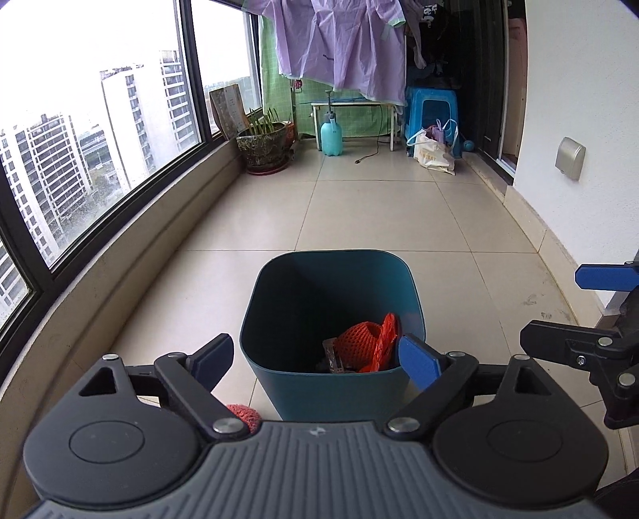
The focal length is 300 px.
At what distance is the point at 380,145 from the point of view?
5.831 ft

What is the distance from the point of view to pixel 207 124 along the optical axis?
1.302 metres

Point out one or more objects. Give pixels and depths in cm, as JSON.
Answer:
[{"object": "pale tiled floor", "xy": [360, 208], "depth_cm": 115.3}]

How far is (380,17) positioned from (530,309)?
1491 mm

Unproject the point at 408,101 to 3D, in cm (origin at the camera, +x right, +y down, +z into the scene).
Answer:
(54.1, -94.4, 151.5)

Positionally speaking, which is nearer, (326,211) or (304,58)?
(326,211)

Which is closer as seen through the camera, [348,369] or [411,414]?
[411,414]

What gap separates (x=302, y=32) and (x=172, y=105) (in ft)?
2.772

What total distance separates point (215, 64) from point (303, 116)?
64.2 centimetres

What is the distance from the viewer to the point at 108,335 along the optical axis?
2.265 feet

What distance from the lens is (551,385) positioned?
0.062m

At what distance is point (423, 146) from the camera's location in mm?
1378

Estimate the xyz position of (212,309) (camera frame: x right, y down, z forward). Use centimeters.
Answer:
(-27.9, 12.3, 79.0)

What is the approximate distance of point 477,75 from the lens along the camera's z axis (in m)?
1.271

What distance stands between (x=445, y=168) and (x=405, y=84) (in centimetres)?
60.7

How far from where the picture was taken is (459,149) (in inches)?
59.67

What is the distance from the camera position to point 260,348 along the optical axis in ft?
1.350

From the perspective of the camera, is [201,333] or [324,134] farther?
[324,134]
